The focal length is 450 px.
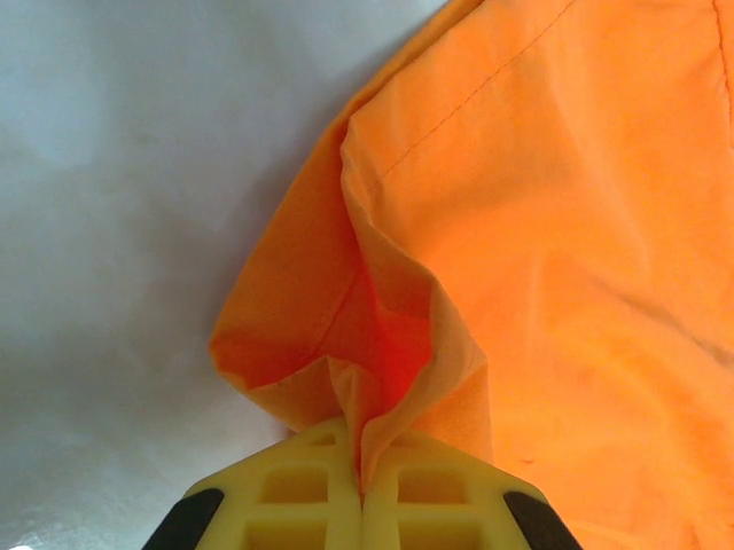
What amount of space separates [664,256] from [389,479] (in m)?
0.195

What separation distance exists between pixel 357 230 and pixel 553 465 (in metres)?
0.148

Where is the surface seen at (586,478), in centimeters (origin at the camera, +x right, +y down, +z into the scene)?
(10.5, 9.2, 20.6)

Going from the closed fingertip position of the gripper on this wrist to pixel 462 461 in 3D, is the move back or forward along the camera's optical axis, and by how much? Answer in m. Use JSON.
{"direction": "back", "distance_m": 0.021}

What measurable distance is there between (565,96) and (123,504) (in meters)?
0.177

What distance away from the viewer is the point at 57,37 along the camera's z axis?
0.255 ft

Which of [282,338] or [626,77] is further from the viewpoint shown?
[626,77]

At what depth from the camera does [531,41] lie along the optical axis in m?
0.143

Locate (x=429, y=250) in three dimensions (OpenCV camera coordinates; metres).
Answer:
(0.021, -0.008, 0.133)

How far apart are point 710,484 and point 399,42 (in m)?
0.299

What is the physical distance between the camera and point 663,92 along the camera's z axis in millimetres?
189

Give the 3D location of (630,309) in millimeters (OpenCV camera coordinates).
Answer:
(119, 14, 196)

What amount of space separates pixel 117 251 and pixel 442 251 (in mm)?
87

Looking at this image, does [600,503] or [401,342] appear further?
[600,503]

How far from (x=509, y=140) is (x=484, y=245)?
35 millimetres

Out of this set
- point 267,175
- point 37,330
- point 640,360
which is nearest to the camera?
point 37,330

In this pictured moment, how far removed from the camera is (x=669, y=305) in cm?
20.9

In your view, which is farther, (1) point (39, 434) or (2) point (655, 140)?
(2) point (655, 140)

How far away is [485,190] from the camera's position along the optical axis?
14.2 centimetres

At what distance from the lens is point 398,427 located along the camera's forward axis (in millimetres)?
76

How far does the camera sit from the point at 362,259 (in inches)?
4.50

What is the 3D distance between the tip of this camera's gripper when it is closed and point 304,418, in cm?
1.4

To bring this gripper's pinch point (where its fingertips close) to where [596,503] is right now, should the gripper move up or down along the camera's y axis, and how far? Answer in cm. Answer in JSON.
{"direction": "down", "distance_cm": 7.3}

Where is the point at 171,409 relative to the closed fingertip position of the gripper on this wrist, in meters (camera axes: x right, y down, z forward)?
(-0.042, -0.006, 0.004)

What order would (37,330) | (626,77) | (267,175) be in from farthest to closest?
(626,77), (267,175), (37,330)

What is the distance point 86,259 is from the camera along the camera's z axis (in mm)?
85

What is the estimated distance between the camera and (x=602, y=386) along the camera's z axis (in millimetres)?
198
